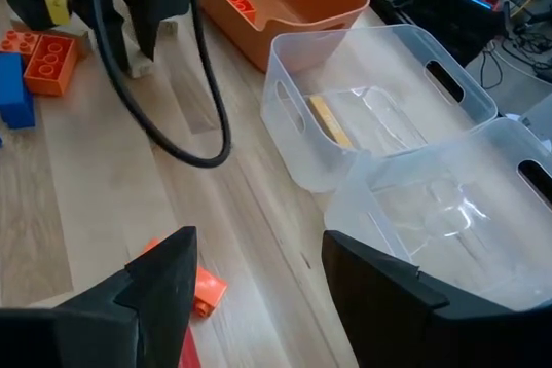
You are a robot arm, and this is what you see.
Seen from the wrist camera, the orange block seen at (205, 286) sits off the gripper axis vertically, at 9.1 cm down.
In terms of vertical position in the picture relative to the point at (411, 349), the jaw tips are further up.
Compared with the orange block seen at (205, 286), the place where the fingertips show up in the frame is higher.
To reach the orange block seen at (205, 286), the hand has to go left.
